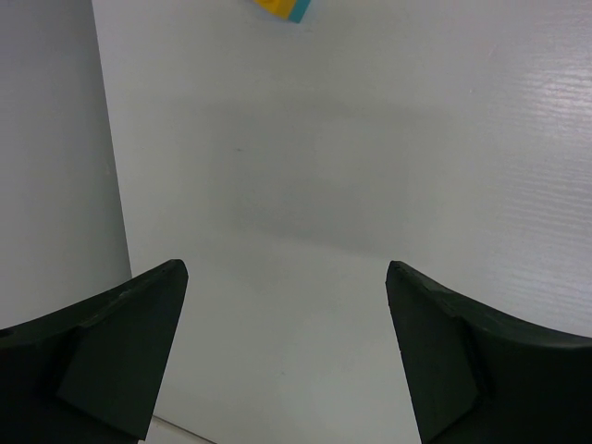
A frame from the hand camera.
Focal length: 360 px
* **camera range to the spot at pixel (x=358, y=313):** 280mm.
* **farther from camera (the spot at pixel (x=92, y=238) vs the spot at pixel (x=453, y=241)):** The spot at pixel (x=92, y=238).
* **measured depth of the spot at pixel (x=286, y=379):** 336mm.
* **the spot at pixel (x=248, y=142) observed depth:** 266mm.
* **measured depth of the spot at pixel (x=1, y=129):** 300mm.
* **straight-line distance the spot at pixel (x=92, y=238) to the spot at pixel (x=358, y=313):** 303mm.
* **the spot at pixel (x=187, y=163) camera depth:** 293mm.
